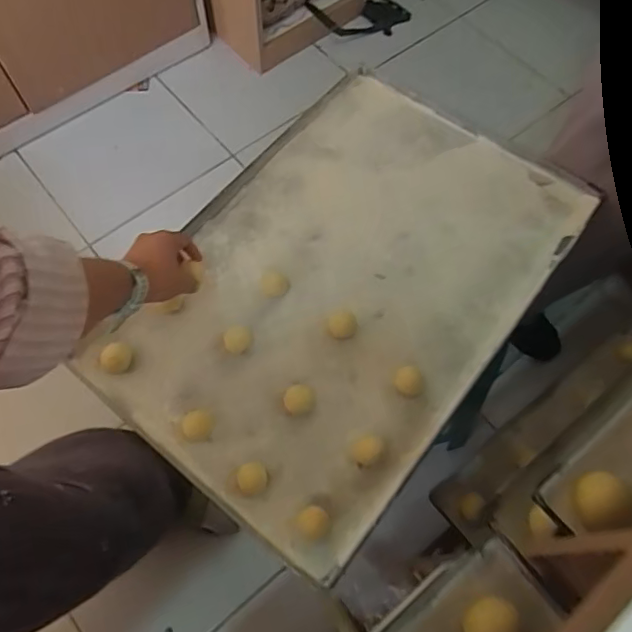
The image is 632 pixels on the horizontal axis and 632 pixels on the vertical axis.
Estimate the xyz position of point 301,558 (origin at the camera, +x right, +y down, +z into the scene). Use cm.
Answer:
(-1.5, 25.3, 58.6)

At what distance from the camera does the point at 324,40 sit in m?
1.534

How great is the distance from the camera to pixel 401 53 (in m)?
1.556

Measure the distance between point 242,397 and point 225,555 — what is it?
1.583 feet

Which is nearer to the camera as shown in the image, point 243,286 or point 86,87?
point 243,286

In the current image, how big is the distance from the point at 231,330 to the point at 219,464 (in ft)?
0.519

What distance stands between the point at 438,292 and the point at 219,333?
0.910ft

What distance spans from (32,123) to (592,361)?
51.96 inches

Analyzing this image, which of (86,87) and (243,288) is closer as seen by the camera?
(243,288)

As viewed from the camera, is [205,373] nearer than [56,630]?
Yes

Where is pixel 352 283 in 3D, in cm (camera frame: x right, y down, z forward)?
(4.6, -4.1, 70.8)

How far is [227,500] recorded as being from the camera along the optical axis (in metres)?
0.607

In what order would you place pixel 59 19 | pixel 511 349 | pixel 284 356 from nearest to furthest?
pixel 284 356
pixel 511 349
pixel 59 19

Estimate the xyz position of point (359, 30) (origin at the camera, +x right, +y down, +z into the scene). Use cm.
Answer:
(11.9, -78.3, 154.1)

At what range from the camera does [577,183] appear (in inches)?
29.74

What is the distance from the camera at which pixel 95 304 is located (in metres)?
0.483

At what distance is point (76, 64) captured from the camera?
1458 mm

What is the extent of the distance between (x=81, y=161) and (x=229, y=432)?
1.038 metres

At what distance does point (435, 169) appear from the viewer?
0.786 metres

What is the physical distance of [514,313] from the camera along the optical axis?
0.691 meters

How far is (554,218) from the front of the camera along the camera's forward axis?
2.442 ft

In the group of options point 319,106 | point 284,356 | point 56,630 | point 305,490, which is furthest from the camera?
point 56,630

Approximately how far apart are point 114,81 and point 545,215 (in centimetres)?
119.5
